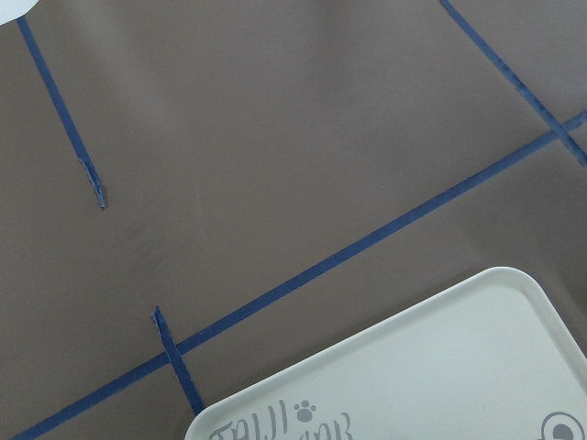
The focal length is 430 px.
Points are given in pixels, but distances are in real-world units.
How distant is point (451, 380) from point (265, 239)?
189mm

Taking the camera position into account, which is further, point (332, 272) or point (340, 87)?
point (340, 87)

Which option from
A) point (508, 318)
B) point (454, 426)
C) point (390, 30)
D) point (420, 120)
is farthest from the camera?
point (390, 30)

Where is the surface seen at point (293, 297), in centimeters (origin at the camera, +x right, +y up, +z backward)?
(-0.1, -6.3, -36.0)

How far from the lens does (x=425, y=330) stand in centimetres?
34.7

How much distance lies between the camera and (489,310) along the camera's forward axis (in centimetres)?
35.0

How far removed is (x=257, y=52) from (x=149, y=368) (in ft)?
1.03

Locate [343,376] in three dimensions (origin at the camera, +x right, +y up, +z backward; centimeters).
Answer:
(3.9, -12.2, -33.8)

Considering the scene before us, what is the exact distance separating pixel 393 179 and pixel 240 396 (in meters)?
0.23

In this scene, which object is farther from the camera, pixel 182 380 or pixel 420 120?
pixel 420 120

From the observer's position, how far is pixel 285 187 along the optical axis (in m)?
0.39

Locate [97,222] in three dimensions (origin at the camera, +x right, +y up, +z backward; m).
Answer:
(-0.178, 0.000, -0.386)

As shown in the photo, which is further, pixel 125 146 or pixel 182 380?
pixel 125 146

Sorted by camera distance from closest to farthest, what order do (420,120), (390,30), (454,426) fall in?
(454,426) < (420,120) < (390,30)

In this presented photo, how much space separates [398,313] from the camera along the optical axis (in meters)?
0.34

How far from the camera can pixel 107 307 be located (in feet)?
1.19

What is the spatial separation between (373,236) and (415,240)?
1.40 inches

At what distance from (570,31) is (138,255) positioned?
1.568ft

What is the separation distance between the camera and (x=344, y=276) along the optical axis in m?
0.36

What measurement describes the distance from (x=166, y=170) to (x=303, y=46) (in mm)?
188

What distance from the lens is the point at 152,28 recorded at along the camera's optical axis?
1.473 feet

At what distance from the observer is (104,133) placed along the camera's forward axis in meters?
0.41

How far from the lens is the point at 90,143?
410 millimetres
